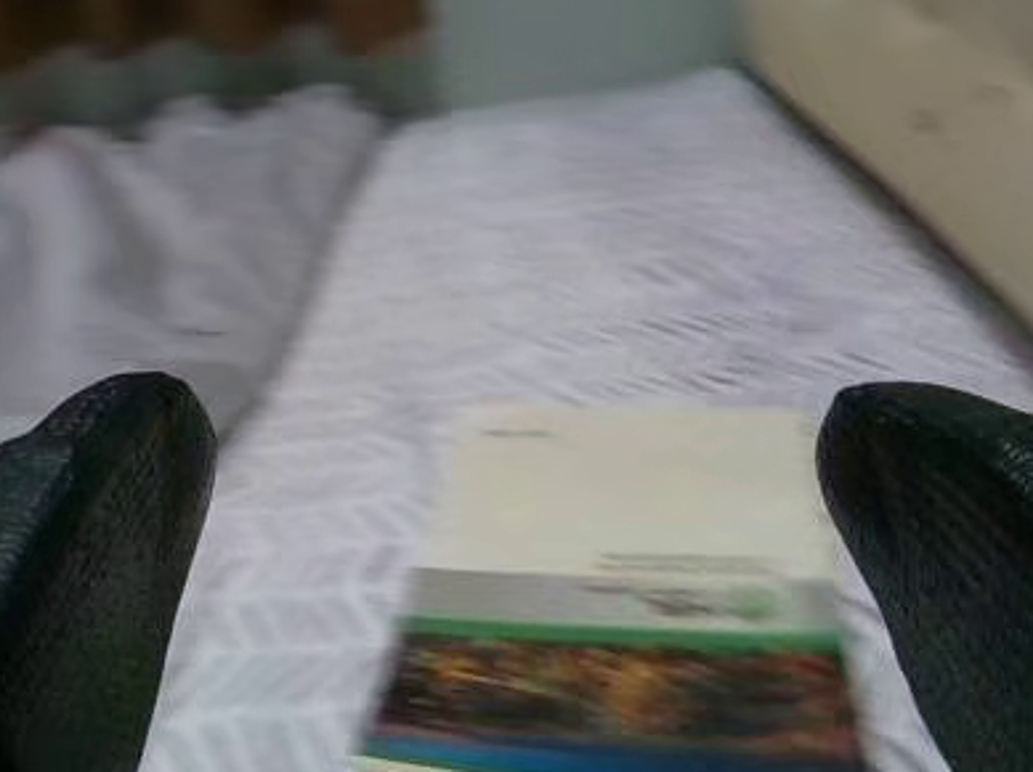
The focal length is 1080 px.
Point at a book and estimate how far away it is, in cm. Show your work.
Location: (620, 672)
Opposite edges: (406, 619), (841, 635)
Span in the image = √((841 − 406)² + (635 − 619)²) = 435 px
Actual span ≈ 19.5 cm
Distance from the camera = focal length × actual span ÷ span in the image = 1080 × 19.5 ÷ 435 = 48.4 cm
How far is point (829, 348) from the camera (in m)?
0.68
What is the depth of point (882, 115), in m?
0.79
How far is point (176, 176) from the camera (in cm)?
104.1
